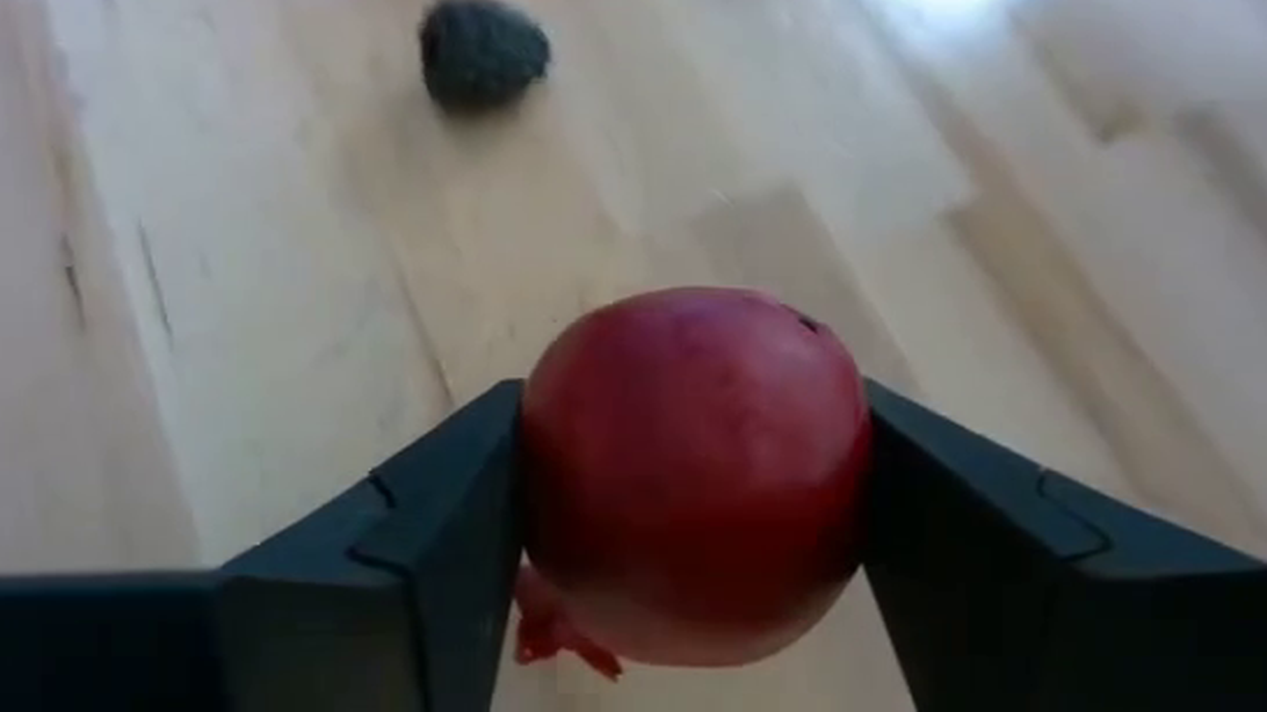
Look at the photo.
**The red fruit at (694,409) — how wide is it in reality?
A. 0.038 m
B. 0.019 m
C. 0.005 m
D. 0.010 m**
A.

